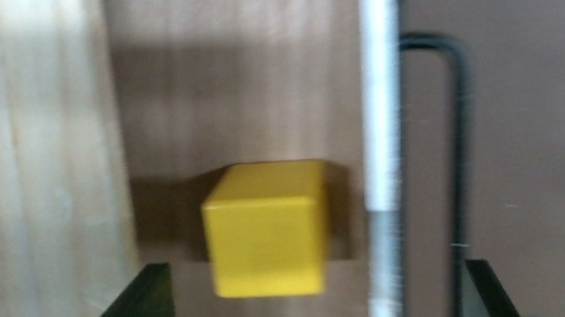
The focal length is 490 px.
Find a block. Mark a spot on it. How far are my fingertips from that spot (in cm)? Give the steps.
Where the fingertips would meet: at (318, 269), depth ≈ 16.4 cm
Block: at (266, 208), depth ≈ 21.4 cm
Forward = object depth − fingertip depth = 21.4 − 16.4 = 5.0 cm
Right of the fingertips ≈ -2.6 cm
Down from the fingertips ≈ -0.8 cm
Straight-line distance = √(forward² + right² + down²) = √(5.0² + (-2.6)² + (-0.8)²) = 5.7 cm
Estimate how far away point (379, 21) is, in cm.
17.3
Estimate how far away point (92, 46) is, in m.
0.168
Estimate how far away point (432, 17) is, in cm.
36.4
